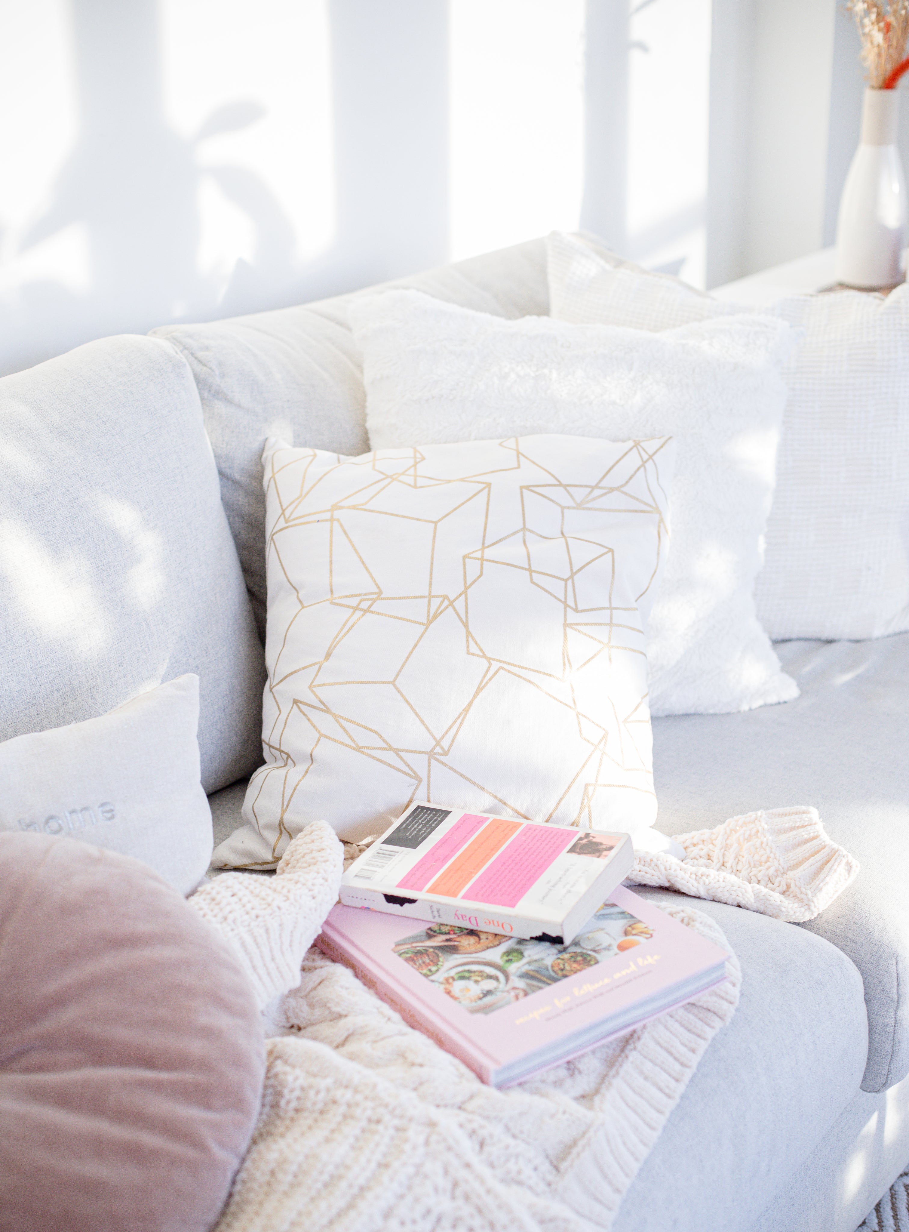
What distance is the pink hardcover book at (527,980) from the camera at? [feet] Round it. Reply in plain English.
4 feet.
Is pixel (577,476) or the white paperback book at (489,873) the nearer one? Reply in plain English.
The white paperback book at (489,873) sits closer.
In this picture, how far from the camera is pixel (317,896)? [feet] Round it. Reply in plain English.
It's about 4 feet away.
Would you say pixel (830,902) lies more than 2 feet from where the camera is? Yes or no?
yes
